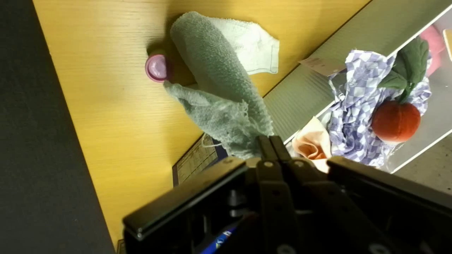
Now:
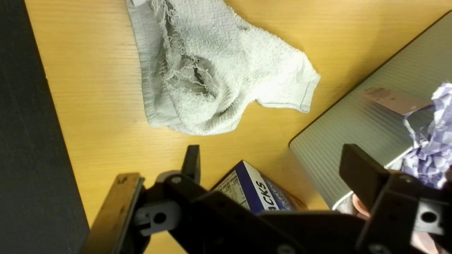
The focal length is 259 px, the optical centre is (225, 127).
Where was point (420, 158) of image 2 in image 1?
[343, 110]
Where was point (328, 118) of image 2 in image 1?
[283, 84]
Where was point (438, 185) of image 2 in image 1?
[357, 131]
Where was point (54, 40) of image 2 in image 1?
[55, 23]
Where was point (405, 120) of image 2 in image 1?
[330, 80]
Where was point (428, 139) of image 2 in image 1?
[344, 94]
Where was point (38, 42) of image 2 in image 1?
[44, 25]
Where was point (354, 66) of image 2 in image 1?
[303, 40]
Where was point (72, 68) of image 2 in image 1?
[71, 46]
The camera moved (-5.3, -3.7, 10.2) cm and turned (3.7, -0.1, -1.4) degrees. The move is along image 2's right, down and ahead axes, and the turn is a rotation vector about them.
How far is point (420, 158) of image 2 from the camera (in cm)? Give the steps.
Same point in image 1: (343, 110)
Lens distortion: small
Without the rotation = (343, 110) rotated by (-3.7, 0.1, 1.4) degrees = (344, 130)
Parallax in x = 344 - 420 = -76 px
Pixels from centre = 344 - 225 = 119 px
Depth = (focal length * move right - pixels from centre * move ahead) / parallax = (259 * (-5.3) - 119 * 10.2) / (-76) = (-1372.7 - 1213.8) / (-76) = -2586.5 / (-76) = 34.0 cm
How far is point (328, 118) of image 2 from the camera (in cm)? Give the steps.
Same point in image 1: (283, 84)
Lens distortion: small
Without the rotation = (283, 84) rotated by (-3.7, 0.1, 1.4) degrees = (284, 102)
Parallax in x = 284 - 328 = -44 px
Pixels from centre = 284 - 225 = 59 px
Depth = (focal length * move right - pixels from centre * move ahead) / parallax = (259 * (-5.3) - 59 * 10.2) / (-44) = (-1372.7 - 601.8) / (-44) = -1974.5 / (-44) = 44.9 cm
